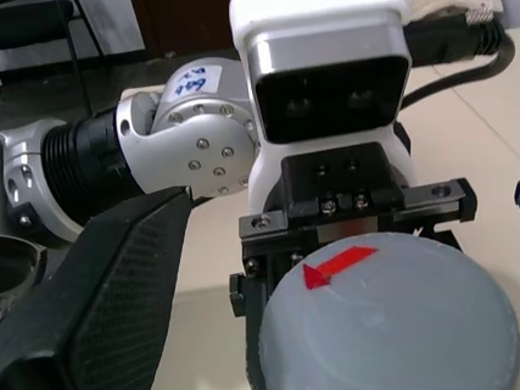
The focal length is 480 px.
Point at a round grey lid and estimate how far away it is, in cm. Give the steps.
Location: (390, 355)
Endpoints: (260, 342), (519, 342)
Apparent size = 519 - 260 = 259 px
Real size ≈ 4.5 cm
Distance = focal length · real size / apparent size = 480 · 4.5 / 259 = 8.3 cm
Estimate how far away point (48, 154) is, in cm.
22.2
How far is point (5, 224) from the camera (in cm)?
22.0
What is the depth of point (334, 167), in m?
0.154
